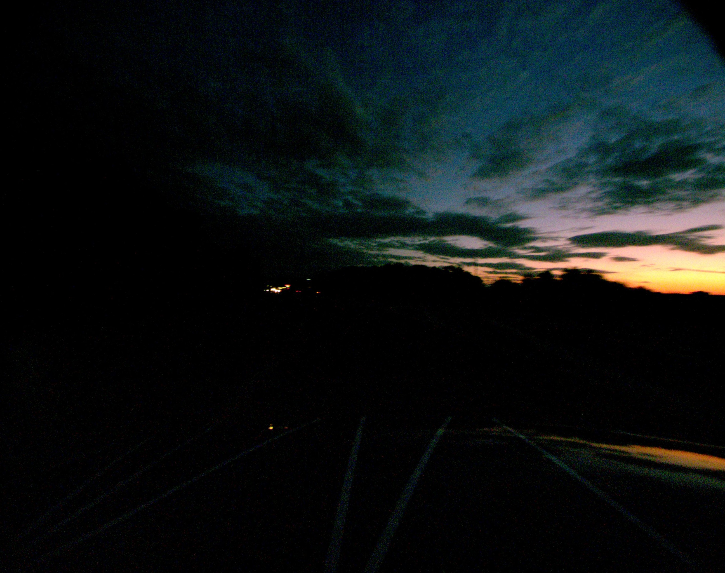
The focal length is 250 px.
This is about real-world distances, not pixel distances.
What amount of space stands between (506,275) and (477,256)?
1969cm

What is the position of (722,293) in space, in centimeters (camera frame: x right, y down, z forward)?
(9744, 124, 6911)

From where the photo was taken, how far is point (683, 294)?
7328cm

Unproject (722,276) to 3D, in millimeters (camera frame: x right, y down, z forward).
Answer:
(97451, -3457, 69171)

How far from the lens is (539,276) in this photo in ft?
203

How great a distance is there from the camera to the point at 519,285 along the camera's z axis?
64.9 m

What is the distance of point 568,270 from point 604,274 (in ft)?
40.6

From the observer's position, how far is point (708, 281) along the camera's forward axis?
233 ft

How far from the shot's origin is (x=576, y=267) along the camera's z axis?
59128 millimetres

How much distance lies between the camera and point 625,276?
213 ft

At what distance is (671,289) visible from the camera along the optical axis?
75143 millimetres

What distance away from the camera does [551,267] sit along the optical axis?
65645 millimetres

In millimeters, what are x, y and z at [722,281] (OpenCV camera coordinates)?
(97156, -2018, 68951)

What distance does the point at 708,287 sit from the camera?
232 feet
